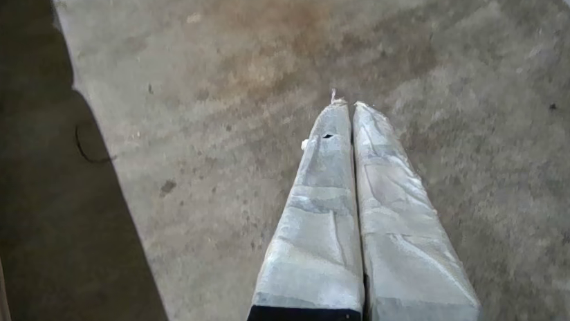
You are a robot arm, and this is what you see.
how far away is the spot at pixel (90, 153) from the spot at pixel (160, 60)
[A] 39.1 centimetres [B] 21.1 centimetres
[B] 21.1 centimetres

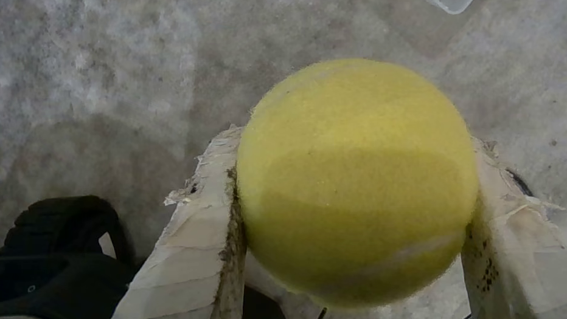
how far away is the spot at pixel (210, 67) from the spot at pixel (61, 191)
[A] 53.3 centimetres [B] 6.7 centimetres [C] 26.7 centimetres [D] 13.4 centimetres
[C] 26.7 centimetres

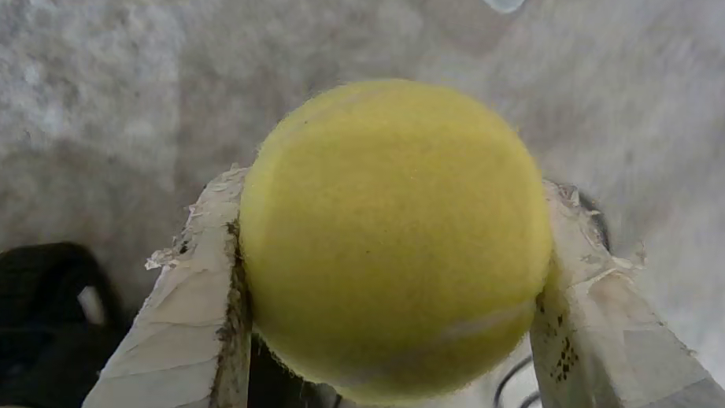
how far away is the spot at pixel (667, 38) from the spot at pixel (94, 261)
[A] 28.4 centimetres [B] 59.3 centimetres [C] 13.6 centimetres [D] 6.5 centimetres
[B] 59.3 centimetres

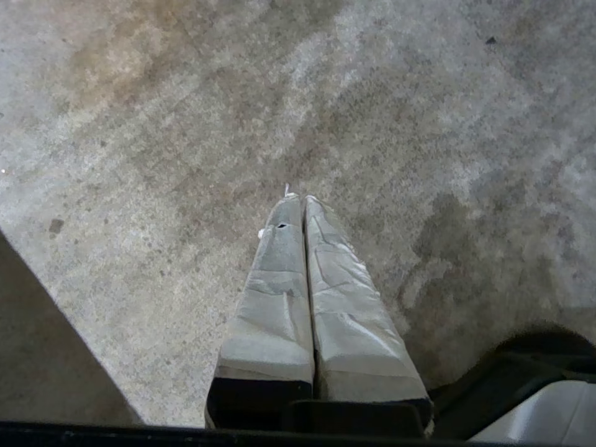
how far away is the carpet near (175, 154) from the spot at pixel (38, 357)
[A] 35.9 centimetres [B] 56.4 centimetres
[A] 35.9 centimetres

